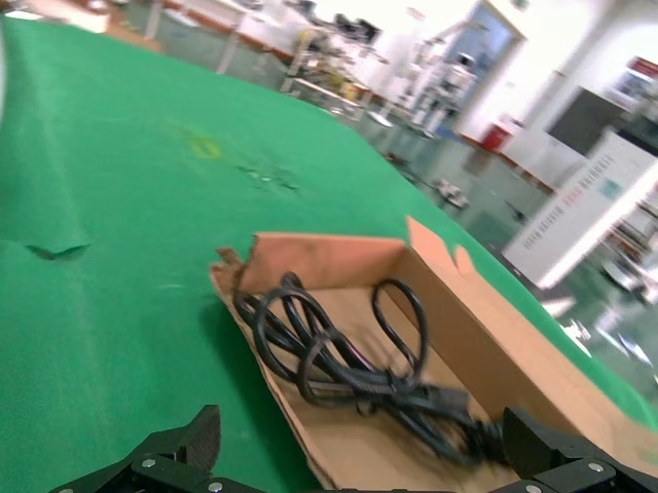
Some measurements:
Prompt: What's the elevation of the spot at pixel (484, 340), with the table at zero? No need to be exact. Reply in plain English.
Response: It's 4 centimetres up.

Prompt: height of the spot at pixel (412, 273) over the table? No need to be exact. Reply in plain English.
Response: It's 3 centimetres up.

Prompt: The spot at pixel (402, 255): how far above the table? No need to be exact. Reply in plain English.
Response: It's 4 centimetres up.

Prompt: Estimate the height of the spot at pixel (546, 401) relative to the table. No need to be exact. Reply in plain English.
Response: Its height is 4 centimetres.

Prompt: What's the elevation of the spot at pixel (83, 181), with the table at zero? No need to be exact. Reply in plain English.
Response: Its height is 0 centimetres.

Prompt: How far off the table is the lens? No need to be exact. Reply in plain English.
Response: It's 20 centimetres up.

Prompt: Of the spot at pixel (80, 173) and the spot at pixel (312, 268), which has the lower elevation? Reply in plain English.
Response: The spot at pixel (80, 173) is lower.

